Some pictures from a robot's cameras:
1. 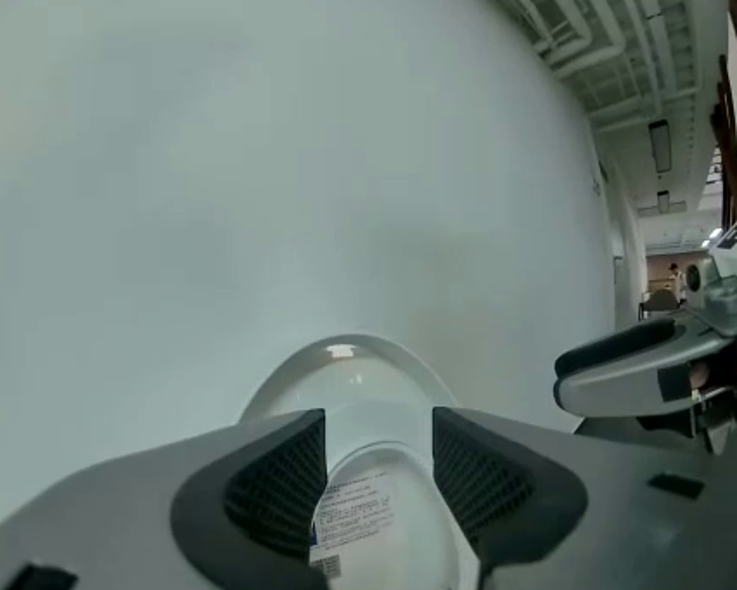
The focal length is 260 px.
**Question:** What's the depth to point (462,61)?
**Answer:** 22.7 in

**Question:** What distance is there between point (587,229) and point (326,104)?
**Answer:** 53.2 in

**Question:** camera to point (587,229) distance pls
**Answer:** 41.4 in

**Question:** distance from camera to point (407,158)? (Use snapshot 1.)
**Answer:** 17.7 in

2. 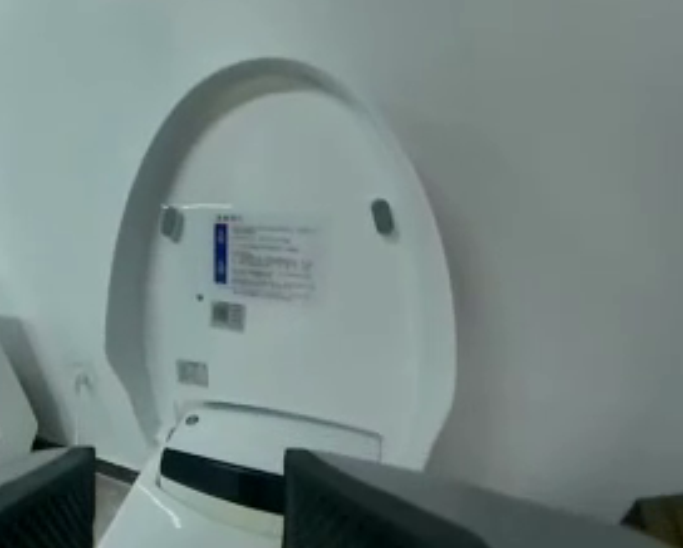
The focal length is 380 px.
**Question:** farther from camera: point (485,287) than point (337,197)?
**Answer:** Yes

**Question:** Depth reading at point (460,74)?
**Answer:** 17.0 in

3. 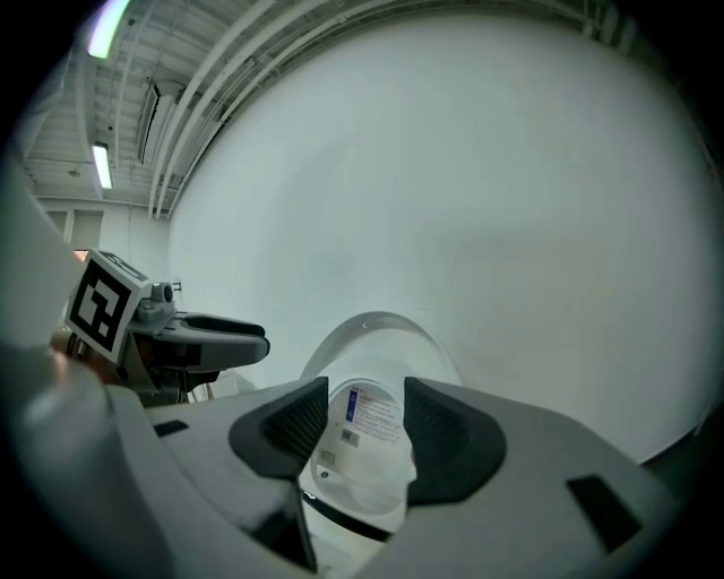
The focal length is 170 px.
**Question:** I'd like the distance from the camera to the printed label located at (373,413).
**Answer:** 12.9 in

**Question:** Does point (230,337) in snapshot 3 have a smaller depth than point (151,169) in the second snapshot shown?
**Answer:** Yes

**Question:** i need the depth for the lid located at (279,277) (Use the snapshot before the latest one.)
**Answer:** 18.4 in

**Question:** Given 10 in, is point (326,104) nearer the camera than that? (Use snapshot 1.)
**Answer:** No

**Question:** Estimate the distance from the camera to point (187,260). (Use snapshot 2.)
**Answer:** 18.5 in

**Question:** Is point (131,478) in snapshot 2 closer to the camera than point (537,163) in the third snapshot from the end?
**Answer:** No

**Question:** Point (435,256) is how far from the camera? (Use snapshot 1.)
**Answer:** 18.7 in

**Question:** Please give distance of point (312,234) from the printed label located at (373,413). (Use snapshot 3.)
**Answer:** 19.2 in

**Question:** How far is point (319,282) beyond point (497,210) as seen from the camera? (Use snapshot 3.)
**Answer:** 7.7 in

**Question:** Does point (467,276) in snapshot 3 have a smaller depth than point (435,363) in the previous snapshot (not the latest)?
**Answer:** Yes

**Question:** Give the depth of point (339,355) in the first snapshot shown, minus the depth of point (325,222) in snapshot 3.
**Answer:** -4.5 in

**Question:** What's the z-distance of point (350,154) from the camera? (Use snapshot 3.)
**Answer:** 16.0 in

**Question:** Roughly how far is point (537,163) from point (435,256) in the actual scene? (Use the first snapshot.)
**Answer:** 26.9 in

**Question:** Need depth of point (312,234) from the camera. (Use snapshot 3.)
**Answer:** 18.6 in

